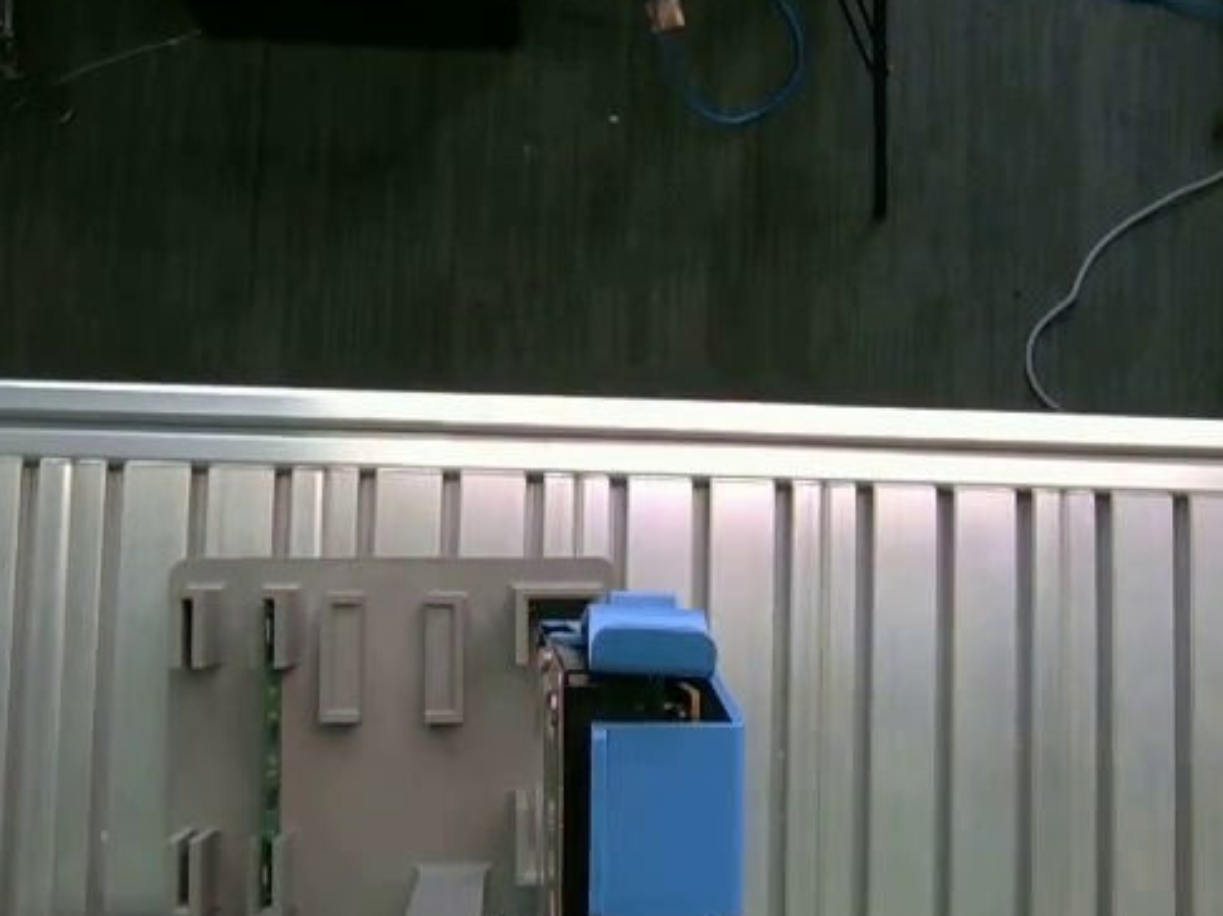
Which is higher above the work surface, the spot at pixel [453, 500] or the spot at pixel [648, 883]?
spot at pixel [648, 883]
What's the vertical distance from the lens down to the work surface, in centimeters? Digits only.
47.2
